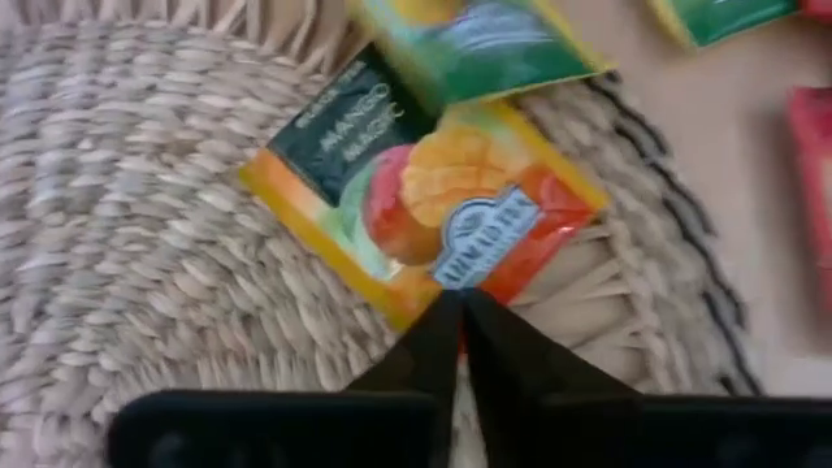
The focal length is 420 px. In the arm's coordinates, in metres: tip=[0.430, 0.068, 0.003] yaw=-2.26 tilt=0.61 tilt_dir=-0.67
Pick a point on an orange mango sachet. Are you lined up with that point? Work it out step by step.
Orange mango sachet: pixel (429, 213)
Going straight down, the gripper lands at: (458, 313)
Offset right in the image: about -0.008 m
Offset up in the image: about 0.025 m
Image right, in the arm's axes = (cos(yaw), sin(yaw)) = (cos(-2.26), sin(-2.26)) = (-0.636, -0.772)
Image up, in the arm's axes = (-sin(yaw), cos(yaw)) = (0.772, -0.636)
Move = offset right * image right + offset up * image up = -0.008 * (-0.636, -0.772) + 0.025 * (0.772, -0.636) = (0.024, -0.010) m
New position = tip + move = (0.430, 0.068) + (0.024, -0.010) = (0.454, 0.058) m
Length of the move = sqrt(0.024^2 + (-0.010)^2) = 0.026 m
Lined up (within 0.02 m)? 0.026 >= 0.02, so no
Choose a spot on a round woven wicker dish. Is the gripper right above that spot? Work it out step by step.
Round woven wicker dish: pixel (143, 247)
Going straight down, the gripper lands at: (458, 313)
Offset right in the image: about -0.085 m
Offset up in the image: about 0.017 m
Image right, in the arm's axes = (cos(yaw), sin(yaw)) = (cos(-2.26), sin(-2.26)) = (-0.636, -0.772)
Image up, in the arm's axes = (-sin(yaw), cos(yaw)) = (0.772, -0.636)
Move = offset right * image right + offset up * image up = -0.085 * (-0.636, -0.772) + 0.017 * (0.772, -0.636) = (0.067, 0.055) m
New position = tip + move = (0.430, 0.068) + (0.067, 0.055) = (0.497, 0.123) m
Length of the move = sqrt(0.067^2 + 0.055^2) = 0.087 m
Lined up (within 0.02 m)? 0.087 >= 0.02, so no
